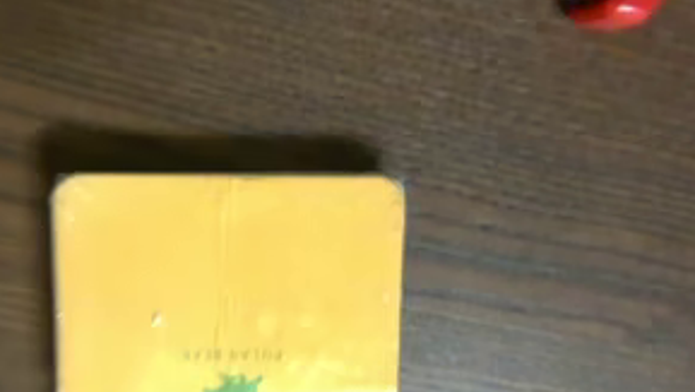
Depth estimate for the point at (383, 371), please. 188mm
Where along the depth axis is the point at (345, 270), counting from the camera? 184mm
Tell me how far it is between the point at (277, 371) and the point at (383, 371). 25mm
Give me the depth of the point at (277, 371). 182mm
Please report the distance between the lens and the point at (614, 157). 212mm
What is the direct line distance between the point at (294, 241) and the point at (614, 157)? 85mm
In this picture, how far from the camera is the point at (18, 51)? 172mm
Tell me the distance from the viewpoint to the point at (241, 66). 185mm
